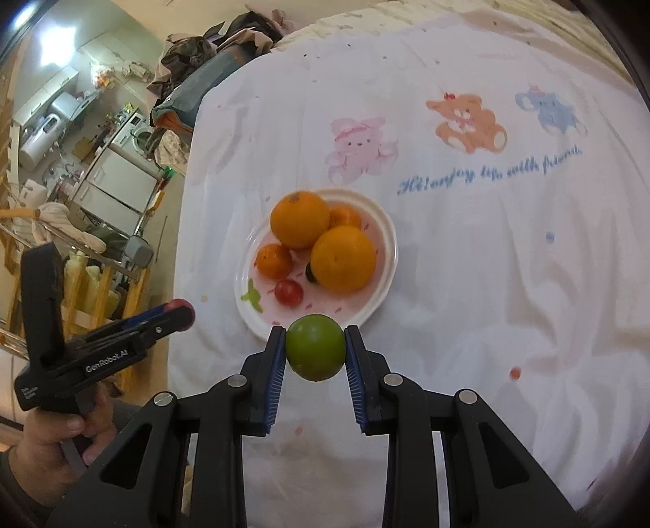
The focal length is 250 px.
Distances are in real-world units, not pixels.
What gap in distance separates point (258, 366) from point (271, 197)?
31.7 cm

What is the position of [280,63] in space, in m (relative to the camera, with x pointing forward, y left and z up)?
(0.549, 0.103, 0.613)

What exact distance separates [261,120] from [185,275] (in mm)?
366

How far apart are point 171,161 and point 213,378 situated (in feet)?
2.682

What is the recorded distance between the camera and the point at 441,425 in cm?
6.3

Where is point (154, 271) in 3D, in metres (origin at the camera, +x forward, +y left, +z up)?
(1.562, 1.175, -0.013)

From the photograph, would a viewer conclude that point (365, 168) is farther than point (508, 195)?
Yes

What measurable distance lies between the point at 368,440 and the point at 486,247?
207 millimetres

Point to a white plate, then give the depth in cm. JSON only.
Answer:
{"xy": [382, 227], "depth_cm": 25.5}

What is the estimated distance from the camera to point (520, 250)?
0.585 ft

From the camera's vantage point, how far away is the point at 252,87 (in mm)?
519

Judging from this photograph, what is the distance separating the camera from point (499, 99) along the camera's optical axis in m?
0.235

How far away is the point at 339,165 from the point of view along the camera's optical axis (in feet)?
1.102

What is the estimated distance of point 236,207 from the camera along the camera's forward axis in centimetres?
39.1

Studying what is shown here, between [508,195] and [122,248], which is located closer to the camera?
[508,195]

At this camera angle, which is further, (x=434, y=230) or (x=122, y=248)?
(x=122, y=248)

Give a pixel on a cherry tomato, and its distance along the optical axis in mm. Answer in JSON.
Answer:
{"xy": [288, 293], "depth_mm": 268}

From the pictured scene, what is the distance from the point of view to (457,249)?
21.3cm

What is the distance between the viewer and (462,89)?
274 millimetres

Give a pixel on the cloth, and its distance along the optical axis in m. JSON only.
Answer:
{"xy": [487, 264], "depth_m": 0.194}

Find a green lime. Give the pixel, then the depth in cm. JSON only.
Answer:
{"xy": [315, 352], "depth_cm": 10.7}
